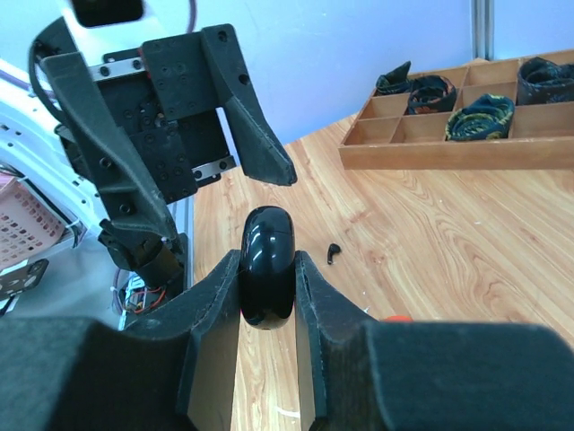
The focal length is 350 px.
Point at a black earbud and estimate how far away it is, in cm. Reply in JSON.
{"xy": [267, 244], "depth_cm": 12.3}
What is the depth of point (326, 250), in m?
0.511
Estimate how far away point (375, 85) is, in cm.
79.2
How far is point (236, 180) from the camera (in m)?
0.760
